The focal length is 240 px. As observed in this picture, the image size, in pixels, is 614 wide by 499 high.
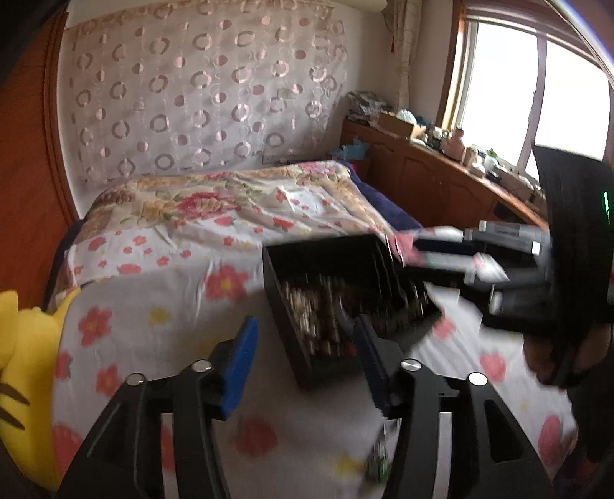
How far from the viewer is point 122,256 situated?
56.8 cm

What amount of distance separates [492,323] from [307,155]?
2127mm

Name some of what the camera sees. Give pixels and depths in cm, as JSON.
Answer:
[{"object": "box", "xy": [345, 292], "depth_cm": 23.3}]

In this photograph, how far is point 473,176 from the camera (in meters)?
1.063

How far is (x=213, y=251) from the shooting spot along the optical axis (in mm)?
673

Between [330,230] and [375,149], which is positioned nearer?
[330,230]

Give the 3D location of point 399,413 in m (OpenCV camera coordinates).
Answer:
(0.030, 0.050, 0.061)

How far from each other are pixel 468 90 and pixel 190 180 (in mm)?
2150

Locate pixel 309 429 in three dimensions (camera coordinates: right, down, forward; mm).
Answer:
(2, 128, 146)

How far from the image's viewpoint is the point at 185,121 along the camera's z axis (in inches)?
53.80

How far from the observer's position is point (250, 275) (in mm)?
262

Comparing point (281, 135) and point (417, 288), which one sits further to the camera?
point (281, 135)

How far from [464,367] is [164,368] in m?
0.294

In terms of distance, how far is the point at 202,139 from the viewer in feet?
5.035

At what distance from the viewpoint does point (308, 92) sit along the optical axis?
1593 mm

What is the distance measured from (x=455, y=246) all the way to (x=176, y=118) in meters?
1.899

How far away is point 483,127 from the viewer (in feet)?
4.051

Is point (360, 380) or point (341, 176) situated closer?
point (360, 380)
